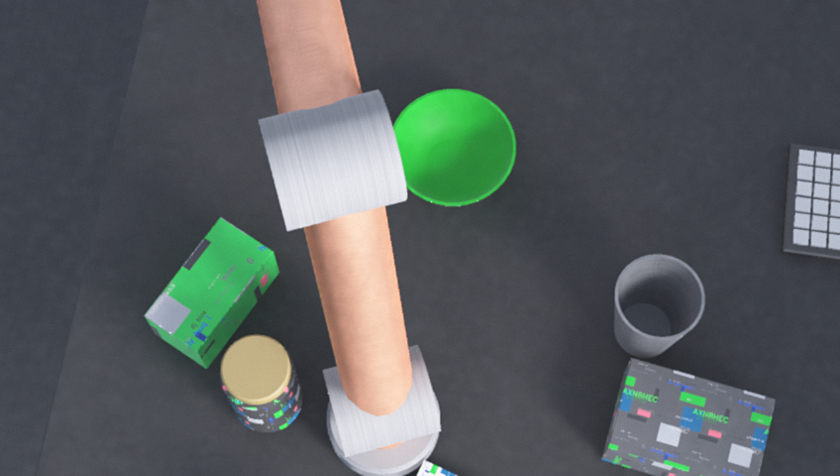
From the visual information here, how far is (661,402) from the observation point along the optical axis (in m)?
1.456

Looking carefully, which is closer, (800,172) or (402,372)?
(402,372)

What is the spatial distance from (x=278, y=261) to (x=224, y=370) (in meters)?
0.206

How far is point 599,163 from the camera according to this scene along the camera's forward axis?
1.612m

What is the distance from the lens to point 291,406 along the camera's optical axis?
4.786 feet

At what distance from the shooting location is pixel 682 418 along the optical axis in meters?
1.449

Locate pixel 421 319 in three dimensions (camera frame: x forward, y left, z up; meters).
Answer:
(1.549, -0.002, -0.088)

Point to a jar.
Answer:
(262,383)

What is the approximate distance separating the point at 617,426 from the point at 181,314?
45.7 cm

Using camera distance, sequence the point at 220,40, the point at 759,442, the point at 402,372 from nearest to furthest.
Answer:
the point at 402,372
the point at 759,442
the point at 220,40

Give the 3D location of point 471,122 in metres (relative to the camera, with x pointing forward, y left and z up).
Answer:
(1.613, -0.057, 0.129)

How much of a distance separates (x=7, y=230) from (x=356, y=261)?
1574 millimetres

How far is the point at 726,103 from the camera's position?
1637mm

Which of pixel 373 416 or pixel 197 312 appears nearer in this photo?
pixel 373 416

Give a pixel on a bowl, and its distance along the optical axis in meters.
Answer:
(454,147), 1.614 meters

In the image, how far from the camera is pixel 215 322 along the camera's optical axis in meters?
1.477

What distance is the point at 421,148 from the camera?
1.612m

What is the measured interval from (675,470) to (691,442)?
1.29 inches

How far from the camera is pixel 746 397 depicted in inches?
57.37
